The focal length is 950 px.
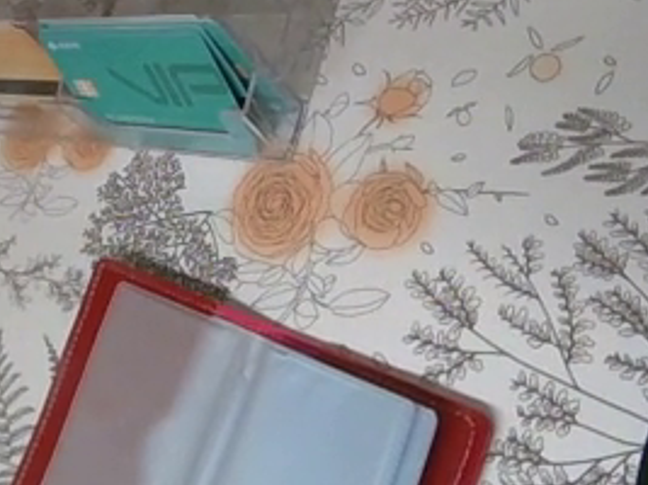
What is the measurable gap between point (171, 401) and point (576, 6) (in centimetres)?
18.0

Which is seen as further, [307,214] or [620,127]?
[307,214]

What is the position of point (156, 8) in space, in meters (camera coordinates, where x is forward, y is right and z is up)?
(0.394, -0.071, 0.100)

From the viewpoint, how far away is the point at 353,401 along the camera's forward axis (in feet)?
0.940

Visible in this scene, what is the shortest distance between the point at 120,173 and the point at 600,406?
0.201 metres

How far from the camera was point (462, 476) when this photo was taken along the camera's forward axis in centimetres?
27.0

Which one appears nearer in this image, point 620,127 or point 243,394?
point 620,127

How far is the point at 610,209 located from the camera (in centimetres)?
27.6

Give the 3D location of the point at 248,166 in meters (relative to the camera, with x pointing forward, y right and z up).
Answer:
(0.345, -0.027, 0.028)

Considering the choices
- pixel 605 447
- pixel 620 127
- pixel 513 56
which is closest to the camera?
pixel 605 447

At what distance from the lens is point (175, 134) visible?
0.356 metres

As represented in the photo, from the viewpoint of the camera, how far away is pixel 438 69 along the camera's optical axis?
0.316m

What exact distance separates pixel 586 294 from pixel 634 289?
0.012 metres

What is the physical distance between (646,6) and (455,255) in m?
0.091

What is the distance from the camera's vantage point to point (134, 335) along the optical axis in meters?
0.336

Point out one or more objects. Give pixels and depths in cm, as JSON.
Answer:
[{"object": "teal card", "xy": [144, 88], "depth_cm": 34.3}]

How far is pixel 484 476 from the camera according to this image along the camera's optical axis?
27.1 cm

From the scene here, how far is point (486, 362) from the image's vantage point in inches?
11.05
